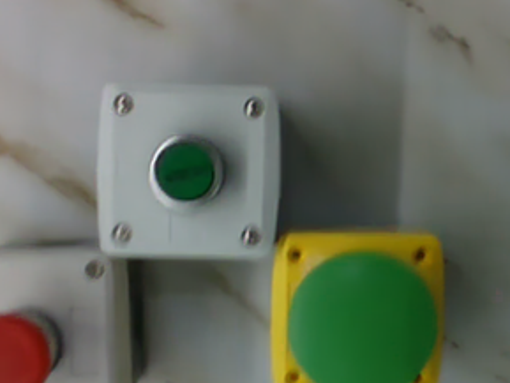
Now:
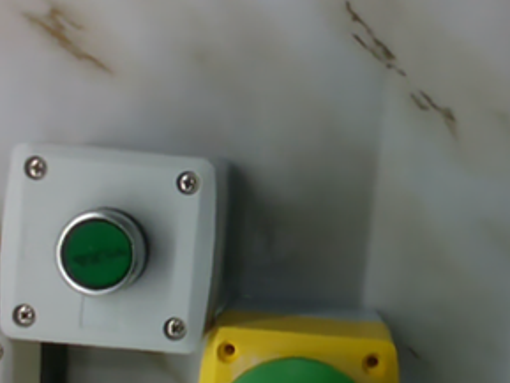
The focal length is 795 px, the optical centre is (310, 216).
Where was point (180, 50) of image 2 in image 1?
[223, 4]
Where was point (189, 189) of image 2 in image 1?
[255, 113]
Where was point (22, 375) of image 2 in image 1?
[118, 291]
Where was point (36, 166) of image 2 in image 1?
[123, 102]
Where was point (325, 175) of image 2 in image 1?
[359, 106]
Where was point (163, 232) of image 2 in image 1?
[236, 152]
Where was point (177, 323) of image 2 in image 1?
[253, 230]
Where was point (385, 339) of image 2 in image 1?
[431, 235]
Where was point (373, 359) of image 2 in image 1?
[421, 253]
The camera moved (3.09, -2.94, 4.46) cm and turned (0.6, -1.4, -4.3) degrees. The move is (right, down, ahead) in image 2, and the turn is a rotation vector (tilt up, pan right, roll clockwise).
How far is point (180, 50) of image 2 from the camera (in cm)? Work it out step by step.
In image 1: (223, 4)
Lens distortion: small
Corrected for the turn = (223, 4) rotated by (-0.6, 1.4, 4.3) degrees = (259, 8)
Parallax in x = 259 - 180 = 79 px
Pixels from centre = 259 - 310 = -51 px
Depth = (focal length * move right - pixels from centre * move ahead) / parallax = (795 * 3.09 - (-51) * 4.46) / 79 = (2456.55 - (-227.46)) / 79 = 2684.01 / 79 = 34.0 cm
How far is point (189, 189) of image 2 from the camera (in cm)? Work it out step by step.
In image 1: (255, 113)
Lens distortion: small
Corrected for the turn = (255, 113) rotated by (-0.6, 1.4, 4.3) degrees = (282, 118)
Parallax in x = 282 - 189 = 93 px
Pixels from centre = 282 - 310 = -28 px
Depth = (focal length * move right - pixels from centre * move ahead) / parallax = (795 * 3.09 - (-28) * 4.46) / 93 = (2456.55 - (-124.88)) / 93 = 2581.43 / 93 = 27.8 cm
